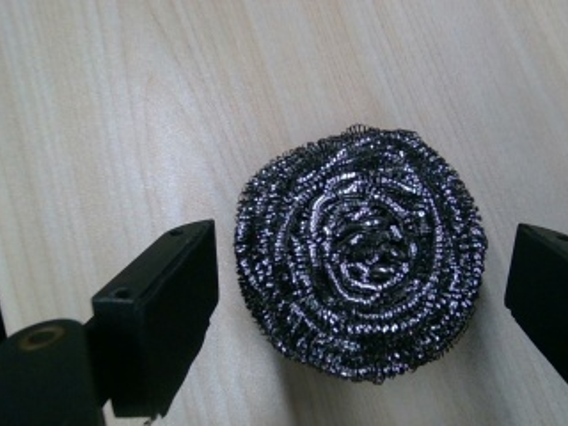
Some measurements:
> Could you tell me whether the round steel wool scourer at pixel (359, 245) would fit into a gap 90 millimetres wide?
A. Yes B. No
A
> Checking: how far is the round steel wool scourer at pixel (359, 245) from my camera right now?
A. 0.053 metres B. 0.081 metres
B
